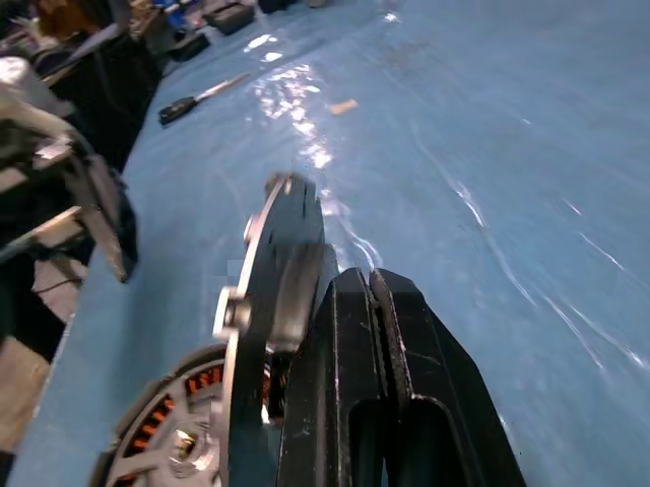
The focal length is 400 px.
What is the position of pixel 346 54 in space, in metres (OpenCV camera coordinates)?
(0.032, -0.249, 0.518)

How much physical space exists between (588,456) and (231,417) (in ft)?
0.426

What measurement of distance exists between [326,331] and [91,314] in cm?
31.4

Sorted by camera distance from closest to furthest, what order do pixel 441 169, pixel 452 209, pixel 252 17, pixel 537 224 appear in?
pixel 537 224 → pixel 452 209 → pixel 441 169 → pixel 252 17

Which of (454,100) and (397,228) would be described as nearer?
(397,228)

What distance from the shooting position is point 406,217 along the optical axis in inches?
10.06

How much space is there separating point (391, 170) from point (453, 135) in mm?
54

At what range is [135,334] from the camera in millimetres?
280

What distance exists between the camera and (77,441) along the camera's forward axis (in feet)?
0.760

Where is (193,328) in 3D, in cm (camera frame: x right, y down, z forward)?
(-8.3, 5.3, 26.0)

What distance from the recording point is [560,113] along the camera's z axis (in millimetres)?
271

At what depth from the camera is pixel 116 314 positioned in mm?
307

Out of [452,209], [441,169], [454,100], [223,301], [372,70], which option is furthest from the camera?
[372,70]

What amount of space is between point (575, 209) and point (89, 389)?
12.14 inches

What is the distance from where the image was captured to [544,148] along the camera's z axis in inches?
9.92

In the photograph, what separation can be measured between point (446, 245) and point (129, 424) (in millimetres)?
181

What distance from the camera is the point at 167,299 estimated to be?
29.3 cm

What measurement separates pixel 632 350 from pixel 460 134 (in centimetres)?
19.1

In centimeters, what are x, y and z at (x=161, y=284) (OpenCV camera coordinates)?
(-12.3, 2.9, 30.8)

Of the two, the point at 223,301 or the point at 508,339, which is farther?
the point at 508,339

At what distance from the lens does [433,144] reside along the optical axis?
0.303 metres

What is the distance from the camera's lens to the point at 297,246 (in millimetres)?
105

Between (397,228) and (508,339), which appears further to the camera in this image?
(397,228)
